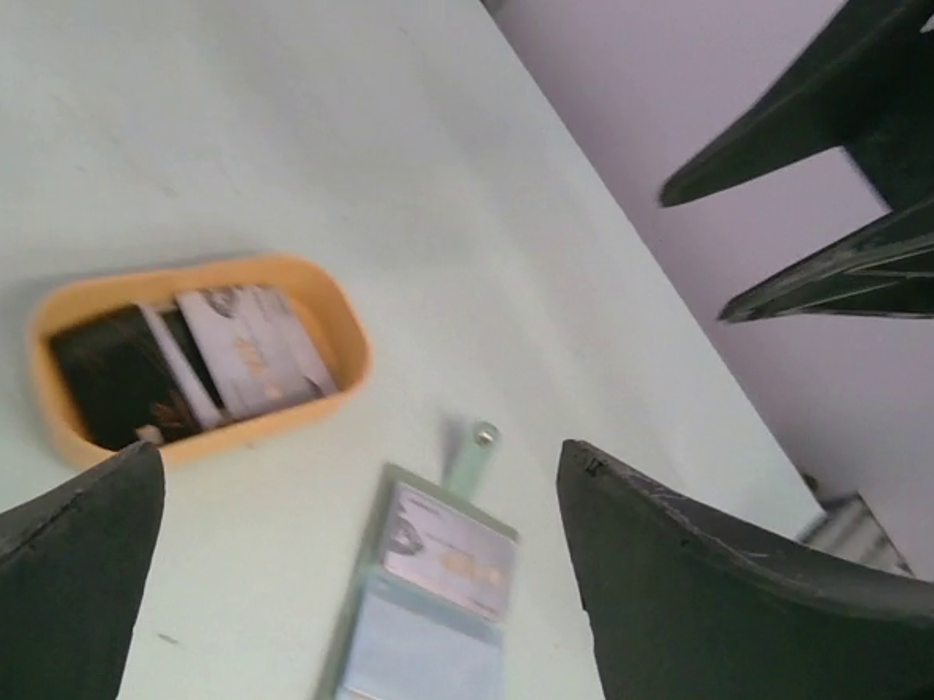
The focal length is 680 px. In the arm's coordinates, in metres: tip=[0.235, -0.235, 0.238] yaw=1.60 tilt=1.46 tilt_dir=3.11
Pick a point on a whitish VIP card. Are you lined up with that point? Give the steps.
Whitish VIP card: at (444, 552)
Going straight down, the gripper lands at: (137, 643)
Gap right in the image ≈ 0.171 m
Gap up in the image ≈ 0.065 m
Image right, in the arm's axes = (cos(yaw), sin(yaw)) = (cos(1.60), sin(1.60)) = (-0.029, 1.000)
Image up, in the arm's axes = (-sin(yaw), cos(yaw)) = (-1.000, -0.029)
Move = gap right * image right + gap up * image up = 0.171 * (-0.029, 1.000) + 0.065 * (-1.000, -0.029) = (-0.070, 0.169) m
Target = tip + move = (0.235, -0.235) + (-0.070, 0.169) = (0.165, -0.066) m
Length of the move = sqrt((-0.070)^2 + 0.169^2) = 0.183 m
Lined up (within 0.02 m)? 0.183 >= 0.02, so no
